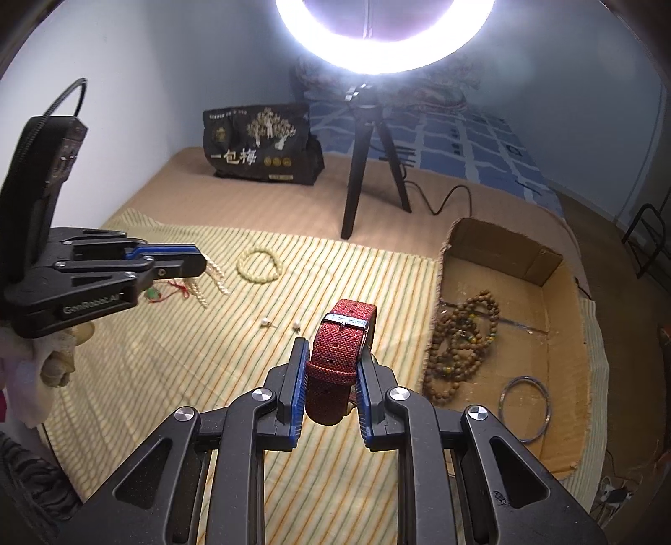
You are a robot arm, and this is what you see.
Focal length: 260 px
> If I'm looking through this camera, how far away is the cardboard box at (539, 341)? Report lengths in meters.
~0.215 meters
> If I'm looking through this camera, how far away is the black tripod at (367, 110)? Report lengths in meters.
~0.257 meters
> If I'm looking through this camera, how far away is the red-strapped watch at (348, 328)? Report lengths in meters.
~0.105 meters
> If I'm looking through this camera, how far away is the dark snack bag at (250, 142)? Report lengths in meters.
~0.397 meters
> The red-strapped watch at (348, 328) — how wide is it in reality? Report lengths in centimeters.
~1.9 centimeters
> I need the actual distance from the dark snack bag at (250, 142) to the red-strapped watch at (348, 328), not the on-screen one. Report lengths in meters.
~0.419 meters
